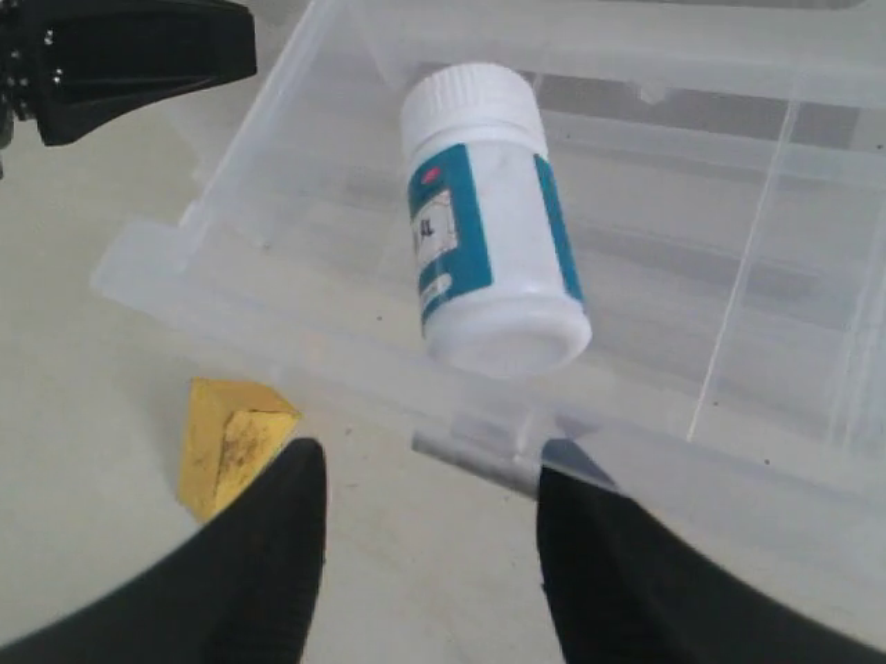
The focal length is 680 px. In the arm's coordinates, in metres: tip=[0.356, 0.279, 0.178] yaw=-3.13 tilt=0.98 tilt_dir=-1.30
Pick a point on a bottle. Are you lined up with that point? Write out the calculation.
Bottle: at (485, 223)
Spot straight below the gripper: (597, 631)
Error right in the picture ~ 0.018 m, ignoring height (the point only appears left of the landing spot because of the viewpoint)
Error up in the picture ~ 0.033 m
Picture right, in the arm's axes = (cos(yaw), sin(yaw)) = (cos(-3.13), sin(-3.13)) = (-1.000, -0.012)
Picture up, in the arm's axes = (-sin(yaw), cos(yaw)) = (0.012, -1.000)
Move = error right * picture right + error up * picture up = 0.018 * (-1.000, -0.012) + 0.033 * (0.012, -1.000) = (-0.018, -0.033) m
Goal = tip + move = (0.356, 0.279) + (-0.018, -0.033) = (0.338, 0.246) m
Length of the move = sqrt((-0.018)**2 + (-0.033)**2) = 0.038 m
Lined up (within 0.02 m)? 0.038 >= 0.02, so no
